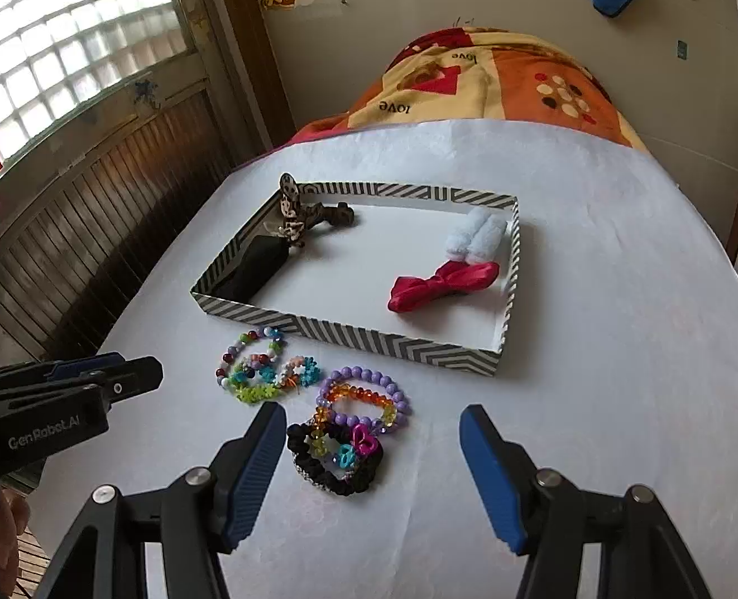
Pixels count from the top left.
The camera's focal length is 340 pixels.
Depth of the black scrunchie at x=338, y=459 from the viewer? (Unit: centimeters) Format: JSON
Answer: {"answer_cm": 23.3}
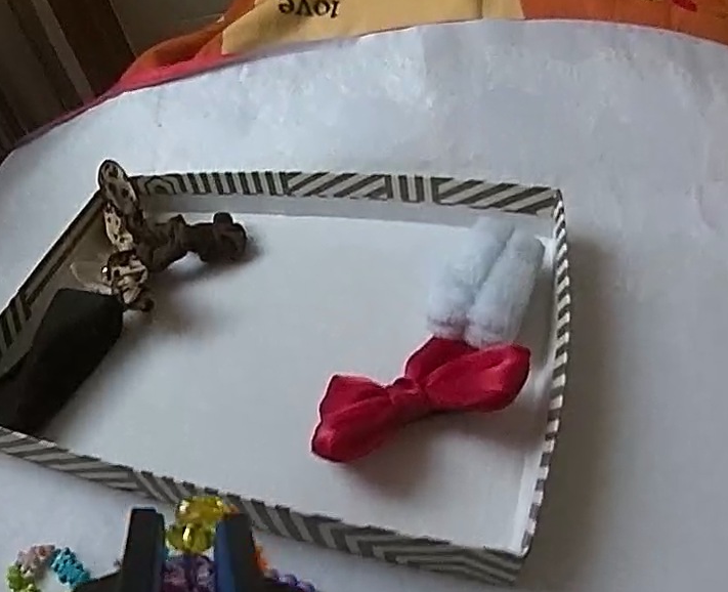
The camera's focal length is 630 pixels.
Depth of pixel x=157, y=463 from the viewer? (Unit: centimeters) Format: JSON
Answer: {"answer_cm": 30.4}
